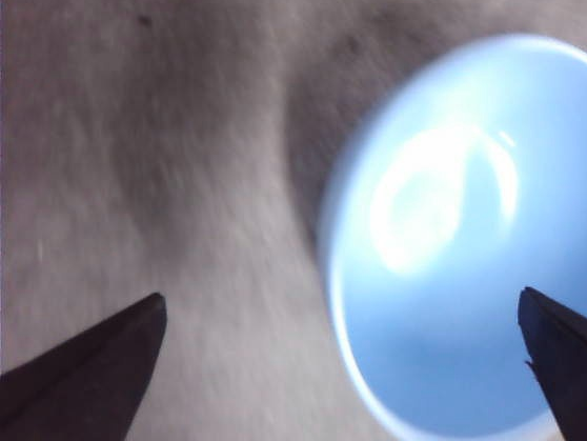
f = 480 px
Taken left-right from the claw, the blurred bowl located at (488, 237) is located sixty-five millimetres right.
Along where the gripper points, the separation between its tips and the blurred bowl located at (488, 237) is ninety-two millimetres.
